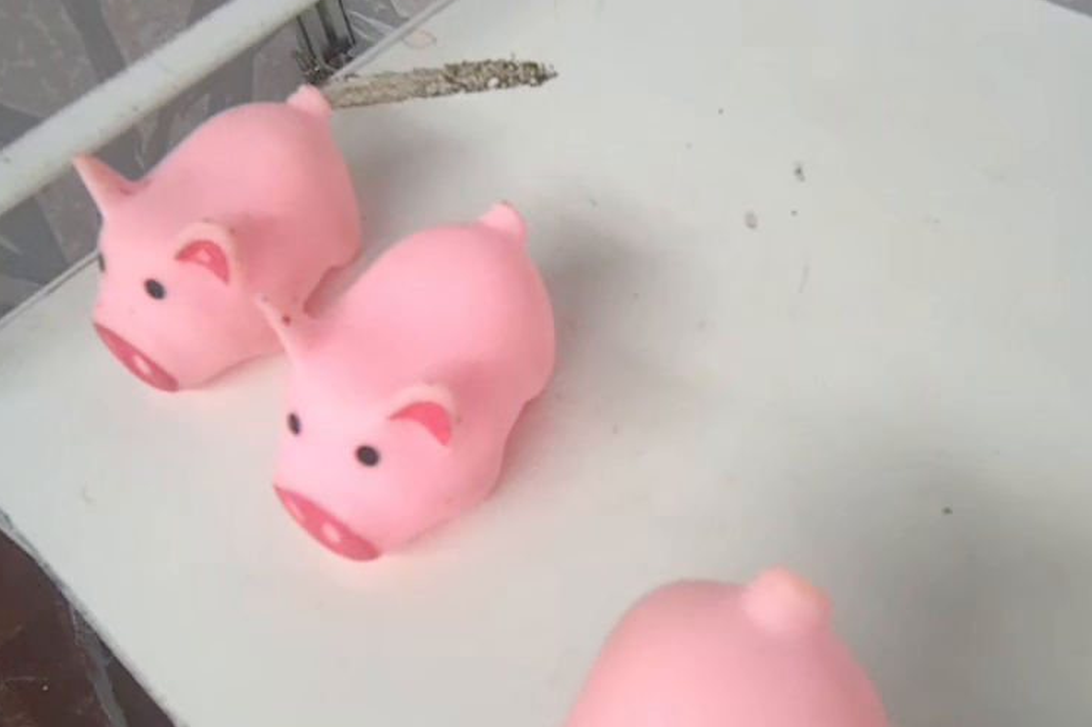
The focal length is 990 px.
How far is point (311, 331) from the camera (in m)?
0.130
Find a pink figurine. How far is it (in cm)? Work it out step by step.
Location: (241, 220)
Edge pixels: (189, 133), (253, 356)
Apparent size = √((253 - 189)² + (356 - 133)²) = 232 px
Physical size ≈ 3.5 cm
Depth = focal length × physical size / apparent size = 990 × 3.5 / 232 = 14.9 cm
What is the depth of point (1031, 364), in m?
0.153
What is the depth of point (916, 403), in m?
0.151
